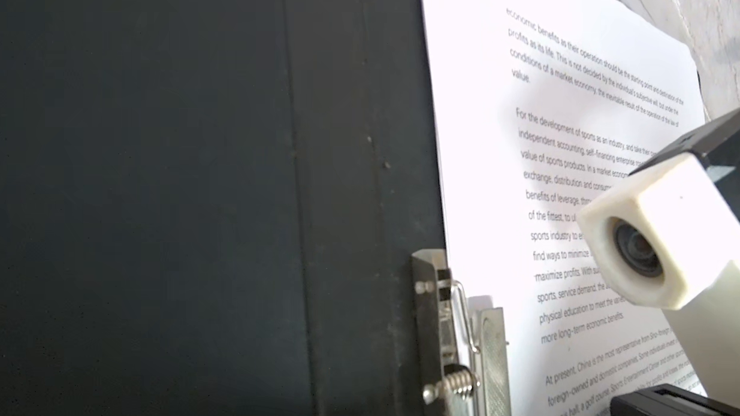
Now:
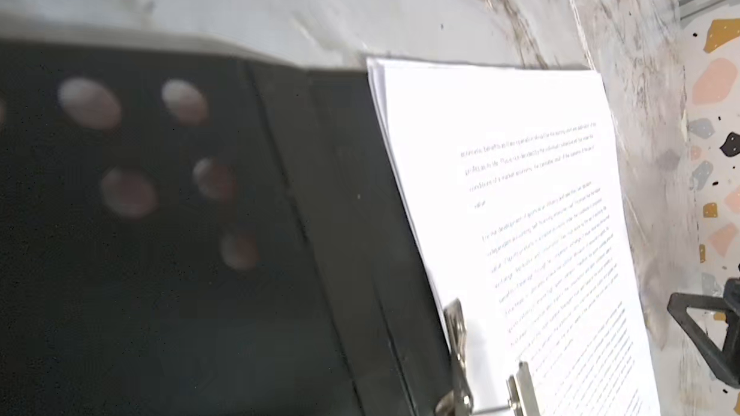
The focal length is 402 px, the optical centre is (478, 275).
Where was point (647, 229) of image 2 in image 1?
hidden
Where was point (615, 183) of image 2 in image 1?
[682, 73]
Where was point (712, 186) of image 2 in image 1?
out of view
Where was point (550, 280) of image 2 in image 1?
hidden
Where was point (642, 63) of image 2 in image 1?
out of view
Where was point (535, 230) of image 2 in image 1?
[606, 127]
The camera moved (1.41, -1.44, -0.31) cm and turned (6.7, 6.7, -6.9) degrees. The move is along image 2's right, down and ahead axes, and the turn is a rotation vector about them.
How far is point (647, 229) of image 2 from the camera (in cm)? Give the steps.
In image 1: hidden, so can't triangulate
Estimated depth ~ 36.3 cm
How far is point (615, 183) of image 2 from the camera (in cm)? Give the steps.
In image 1: (682, 73)
Lens distortion: small, but non-square pixels can throw off triangulation
Estimated depth ~ 29.2 cm
